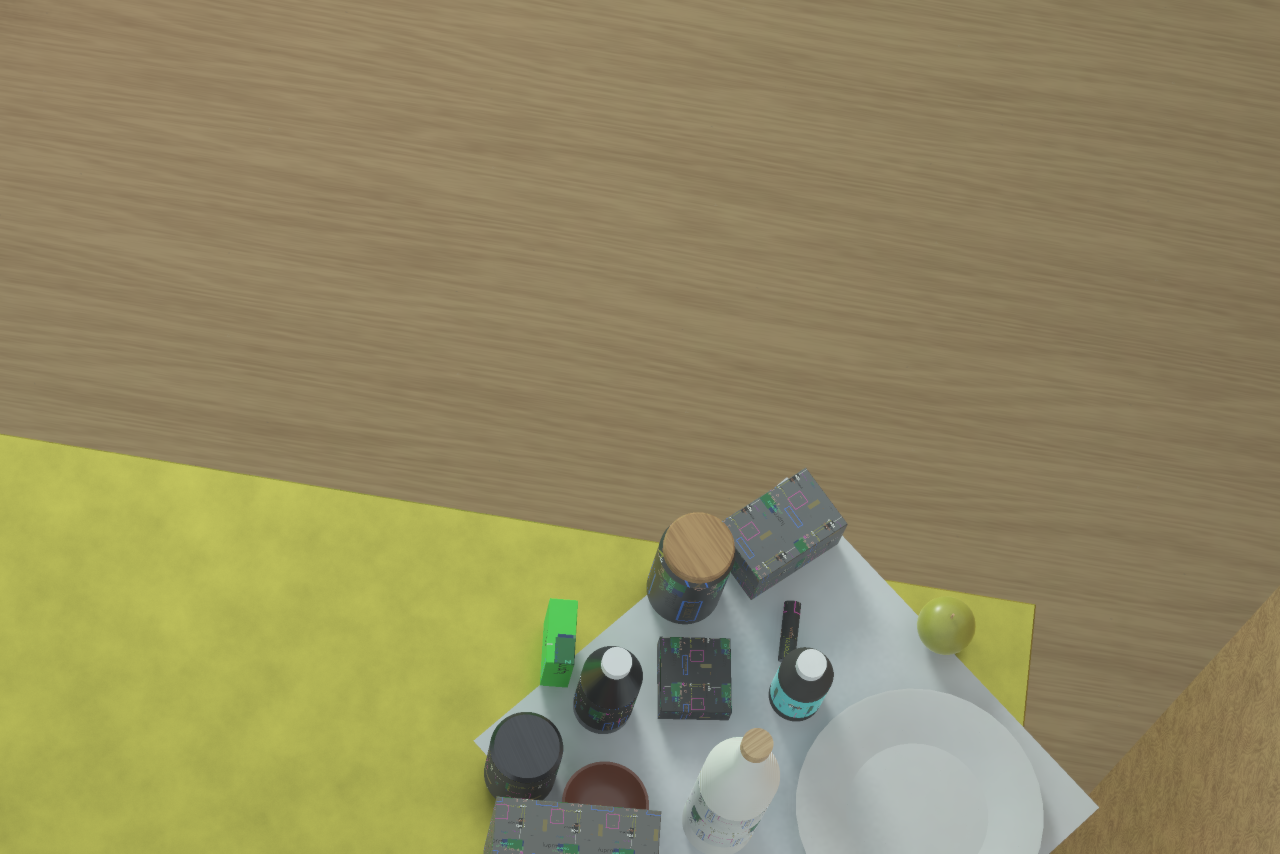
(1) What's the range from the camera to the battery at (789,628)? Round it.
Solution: I'd estimate 3.5 m.
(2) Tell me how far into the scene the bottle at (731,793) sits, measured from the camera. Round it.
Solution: 3.2 m.
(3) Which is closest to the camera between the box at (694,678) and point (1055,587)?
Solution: The box at (694,678) is closest.
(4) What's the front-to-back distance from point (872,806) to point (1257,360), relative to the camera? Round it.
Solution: 1.3 m.
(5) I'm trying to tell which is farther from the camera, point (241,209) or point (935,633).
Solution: Point (241,209).
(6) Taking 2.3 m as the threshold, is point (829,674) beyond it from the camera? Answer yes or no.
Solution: yes
